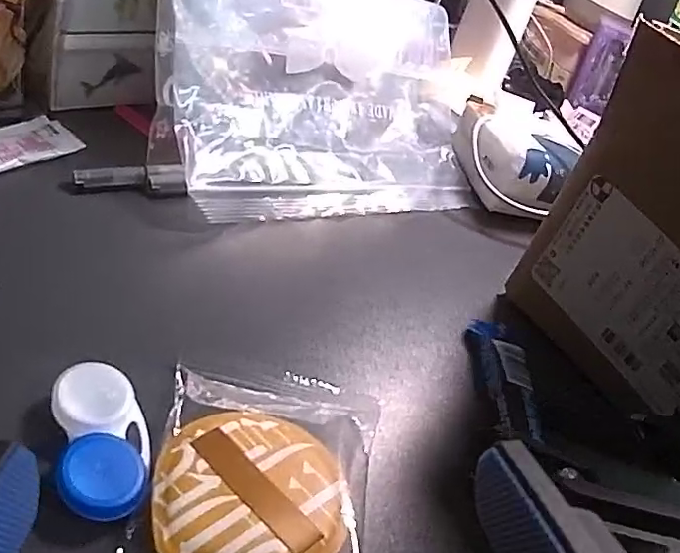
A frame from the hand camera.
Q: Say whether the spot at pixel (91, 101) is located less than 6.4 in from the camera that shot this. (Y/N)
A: N
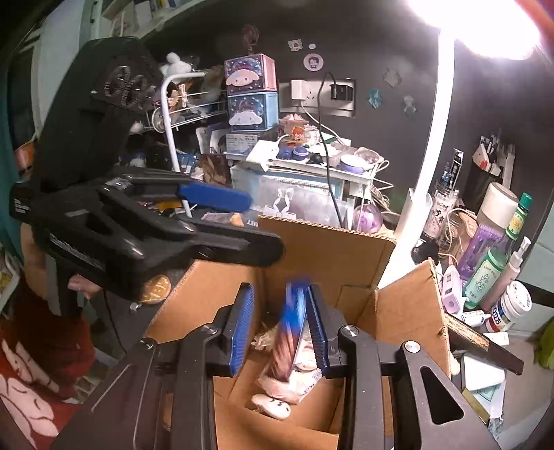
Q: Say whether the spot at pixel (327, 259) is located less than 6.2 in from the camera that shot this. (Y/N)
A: N
